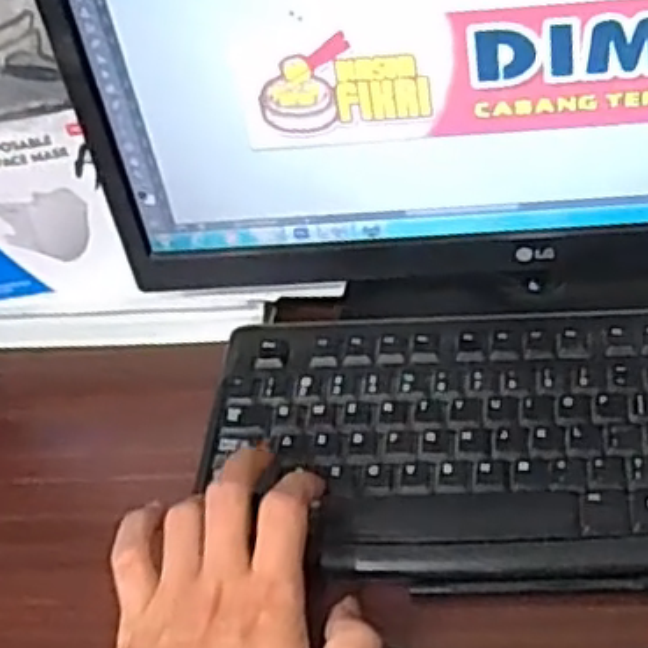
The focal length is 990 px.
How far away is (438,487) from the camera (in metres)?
0.502

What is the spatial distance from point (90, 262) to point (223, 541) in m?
0.234

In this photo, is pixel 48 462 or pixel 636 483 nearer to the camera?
pixel 636 483

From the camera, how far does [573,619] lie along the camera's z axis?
45.3 cm

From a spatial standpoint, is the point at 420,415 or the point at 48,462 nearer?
the point at 420,415

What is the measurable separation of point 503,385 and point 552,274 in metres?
0.106

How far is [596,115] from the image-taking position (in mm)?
465

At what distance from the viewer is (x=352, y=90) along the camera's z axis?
1.556ft

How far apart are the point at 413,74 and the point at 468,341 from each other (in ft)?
0.535

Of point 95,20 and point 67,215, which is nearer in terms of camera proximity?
point 95,20

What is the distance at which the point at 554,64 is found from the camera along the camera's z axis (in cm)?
44.9

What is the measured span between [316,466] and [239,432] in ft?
0.164

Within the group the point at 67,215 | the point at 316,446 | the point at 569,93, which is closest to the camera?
the point at 569,93

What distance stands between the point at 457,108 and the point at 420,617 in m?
0.242

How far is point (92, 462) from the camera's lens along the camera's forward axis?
24.64 inches

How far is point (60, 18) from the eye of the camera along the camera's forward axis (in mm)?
466

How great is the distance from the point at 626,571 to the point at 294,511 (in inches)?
6.22

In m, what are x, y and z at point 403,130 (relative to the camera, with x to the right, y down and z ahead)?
(0.039, -0.095, 0.484)

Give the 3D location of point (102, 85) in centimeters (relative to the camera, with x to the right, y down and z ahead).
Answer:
(-10.5, -11.5, 48.9)

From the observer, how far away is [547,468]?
494 mm

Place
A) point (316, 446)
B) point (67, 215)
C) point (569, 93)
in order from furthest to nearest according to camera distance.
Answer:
point (67, 215) → point (316, 446) → point (569, 93)

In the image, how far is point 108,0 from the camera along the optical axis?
46.4cm

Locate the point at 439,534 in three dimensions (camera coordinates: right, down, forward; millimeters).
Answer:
(58, 103, 491)
